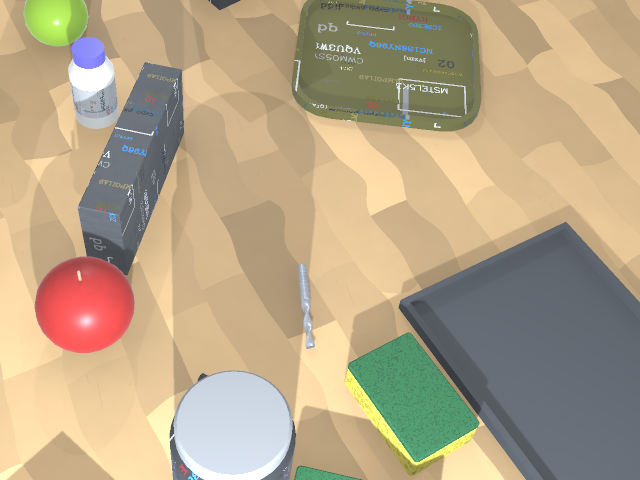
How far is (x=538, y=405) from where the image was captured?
0.772 metres

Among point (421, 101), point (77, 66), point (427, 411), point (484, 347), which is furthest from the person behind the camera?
point (421, 101)

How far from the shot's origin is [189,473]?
1.922ft

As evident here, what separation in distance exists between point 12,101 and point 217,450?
0.510 meters

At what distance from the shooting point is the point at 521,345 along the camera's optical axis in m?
0.807

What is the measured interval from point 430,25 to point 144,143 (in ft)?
1.359

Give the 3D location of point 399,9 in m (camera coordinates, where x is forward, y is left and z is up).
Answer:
(1.070, -0.092, 0.268)

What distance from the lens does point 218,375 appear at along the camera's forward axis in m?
0.610

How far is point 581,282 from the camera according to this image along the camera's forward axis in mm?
854

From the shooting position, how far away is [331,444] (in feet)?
2.420

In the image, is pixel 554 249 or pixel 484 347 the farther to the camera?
pixel 554 249

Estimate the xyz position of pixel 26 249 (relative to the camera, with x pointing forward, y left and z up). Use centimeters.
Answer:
(82.4, 26.3, -0.9)

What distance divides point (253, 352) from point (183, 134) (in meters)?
0.260

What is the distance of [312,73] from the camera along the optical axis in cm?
99.2

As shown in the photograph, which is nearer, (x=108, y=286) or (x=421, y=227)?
(x=108, y=286)

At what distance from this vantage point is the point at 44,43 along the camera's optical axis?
0.968 metres

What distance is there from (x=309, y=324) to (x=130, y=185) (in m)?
0.192
